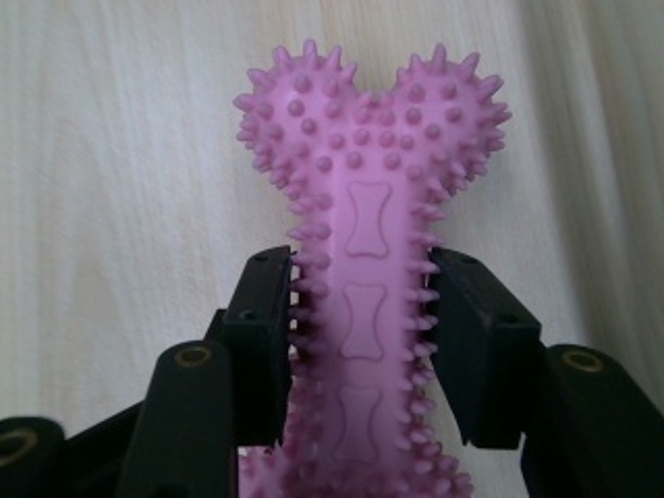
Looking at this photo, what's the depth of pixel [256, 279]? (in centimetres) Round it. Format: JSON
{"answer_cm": 8}
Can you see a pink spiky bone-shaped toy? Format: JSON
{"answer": true}
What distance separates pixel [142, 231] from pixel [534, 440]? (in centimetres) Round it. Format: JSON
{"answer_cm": 11}
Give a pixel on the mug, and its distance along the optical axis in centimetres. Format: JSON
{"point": null, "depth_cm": null}
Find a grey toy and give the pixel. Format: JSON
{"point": null}
